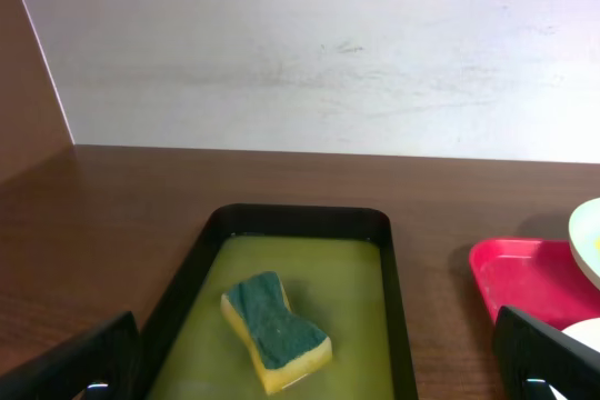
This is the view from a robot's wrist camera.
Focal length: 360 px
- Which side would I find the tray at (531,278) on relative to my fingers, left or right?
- right
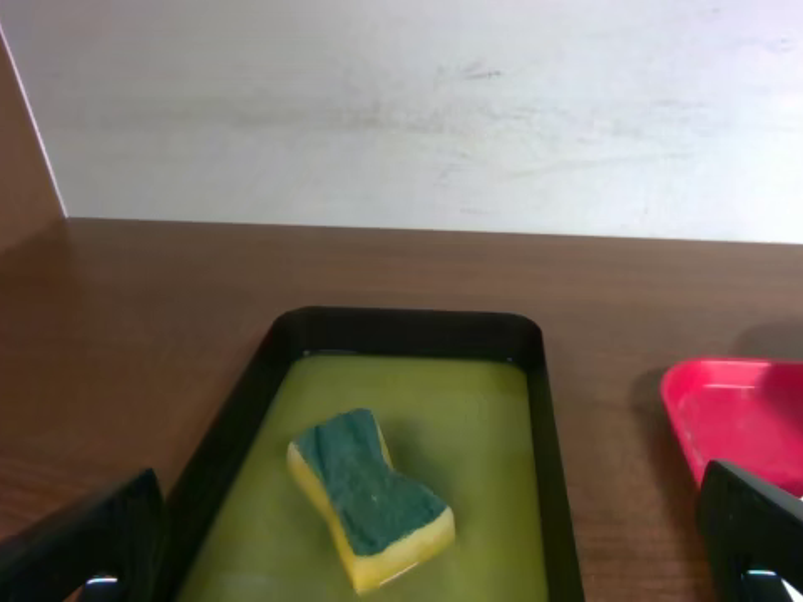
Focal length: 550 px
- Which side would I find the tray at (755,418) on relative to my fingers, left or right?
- right
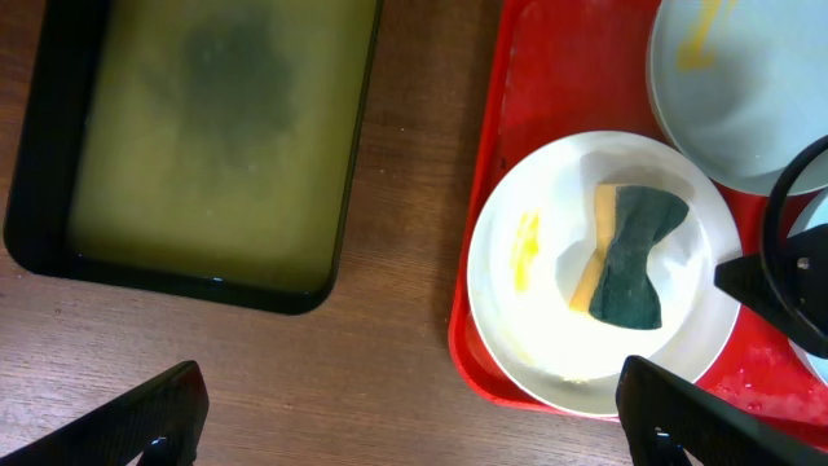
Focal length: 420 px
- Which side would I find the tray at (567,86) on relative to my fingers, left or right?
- right
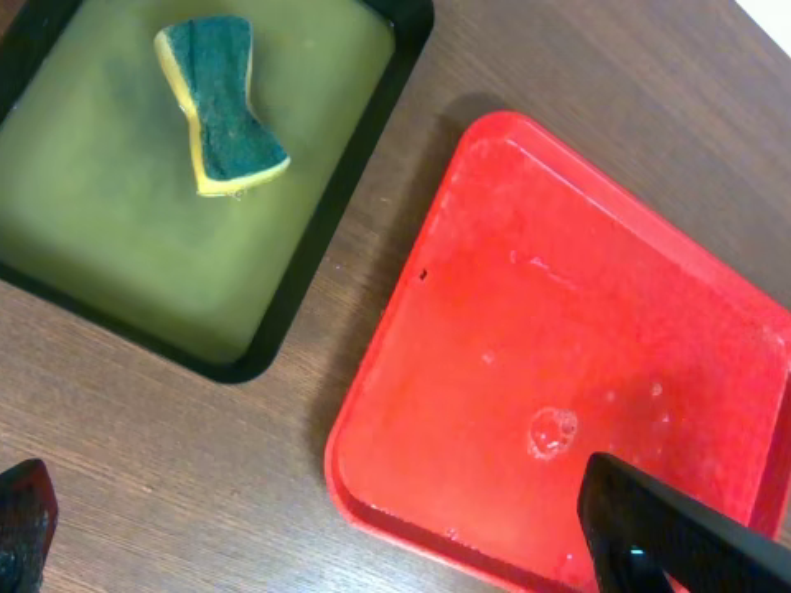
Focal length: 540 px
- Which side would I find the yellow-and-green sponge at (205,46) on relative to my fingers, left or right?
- left
